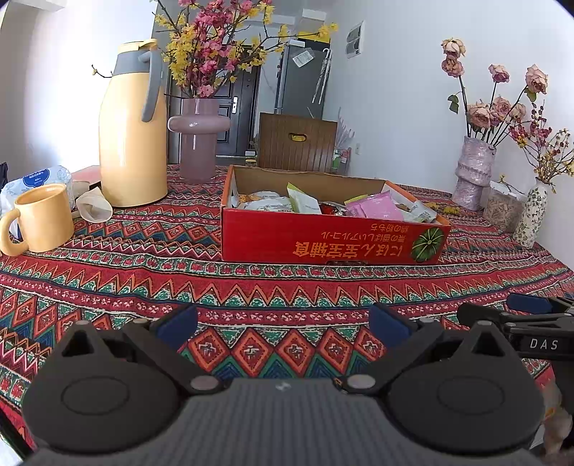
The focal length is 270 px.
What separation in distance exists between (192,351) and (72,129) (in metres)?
2.852

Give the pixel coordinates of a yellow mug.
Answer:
(41,219)

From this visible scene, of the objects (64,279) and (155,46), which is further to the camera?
(155,46)

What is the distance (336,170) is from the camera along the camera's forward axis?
2.082m

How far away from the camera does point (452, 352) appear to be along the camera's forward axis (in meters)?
0.075

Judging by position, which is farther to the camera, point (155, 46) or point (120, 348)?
point (155, 46)

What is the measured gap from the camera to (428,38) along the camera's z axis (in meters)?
0.979

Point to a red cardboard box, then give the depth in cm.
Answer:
(323, 244), 32.2 cm

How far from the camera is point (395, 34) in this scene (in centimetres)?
128.1

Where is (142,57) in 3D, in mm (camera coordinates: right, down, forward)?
(-239, -308, 328)

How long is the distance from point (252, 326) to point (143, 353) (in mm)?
169

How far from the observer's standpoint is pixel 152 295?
246 millimetres

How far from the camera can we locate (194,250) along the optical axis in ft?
1.101

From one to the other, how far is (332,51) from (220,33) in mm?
2881

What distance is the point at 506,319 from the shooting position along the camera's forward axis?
128 millimetres

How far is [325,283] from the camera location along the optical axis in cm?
30.4

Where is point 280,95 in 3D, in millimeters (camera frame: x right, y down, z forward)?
(-41, -1683, 2835)

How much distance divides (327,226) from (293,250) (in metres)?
0.050

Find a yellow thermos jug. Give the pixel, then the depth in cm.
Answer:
[131,133], 37.5 cm

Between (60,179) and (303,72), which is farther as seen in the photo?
(303,72)
